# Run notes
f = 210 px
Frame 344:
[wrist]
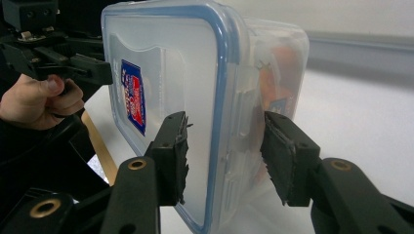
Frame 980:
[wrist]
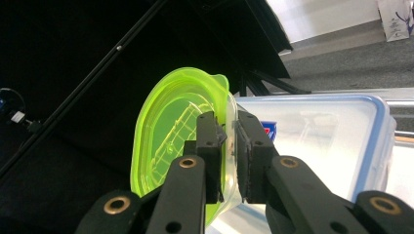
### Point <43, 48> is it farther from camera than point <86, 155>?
no

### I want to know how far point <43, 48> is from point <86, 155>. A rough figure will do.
approx. 55 cm

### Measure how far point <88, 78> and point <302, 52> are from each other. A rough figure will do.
approx. 157 cm

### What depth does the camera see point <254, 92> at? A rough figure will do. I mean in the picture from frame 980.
approx. 168 cm

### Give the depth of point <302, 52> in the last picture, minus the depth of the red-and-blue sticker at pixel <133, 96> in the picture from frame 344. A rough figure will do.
152 cm

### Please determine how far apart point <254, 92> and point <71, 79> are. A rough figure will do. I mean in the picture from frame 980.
approx. 122 cm

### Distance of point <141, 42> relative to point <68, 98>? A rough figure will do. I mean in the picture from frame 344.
approx. 18 cm

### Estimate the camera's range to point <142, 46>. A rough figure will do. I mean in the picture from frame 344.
approx. 17 cm

